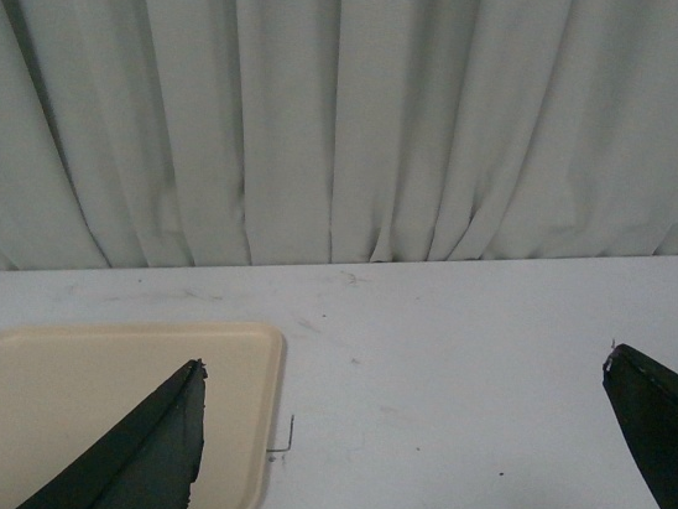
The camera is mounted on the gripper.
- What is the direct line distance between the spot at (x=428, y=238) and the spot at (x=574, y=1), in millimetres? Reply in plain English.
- Measured in 3D, the distance from the spot at (x=428, y=238) to the spot at (x=574, y=1) is 284 millimetres.
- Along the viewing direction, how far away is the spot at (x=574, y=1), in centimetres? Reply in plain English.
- In this image, the depth of the spot at (x=574, y=1) is roughly 43.7 centimetres.
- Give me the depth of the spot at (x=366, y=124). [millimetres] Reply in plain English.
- The depth of the spot at (x=366, y=124) is 494 millimetres.
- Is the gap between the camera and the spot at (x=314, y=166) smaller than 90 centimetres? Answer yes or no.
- yes
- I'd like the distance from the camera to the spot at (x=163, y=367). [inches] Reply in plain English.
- The distance between the lens and the spot at (x=163, y=367) is 18.4 inches.
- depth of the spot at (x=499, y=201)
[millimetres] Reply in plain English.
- The spot at (x=499, y=201) sits 551 millimetres from the camera.
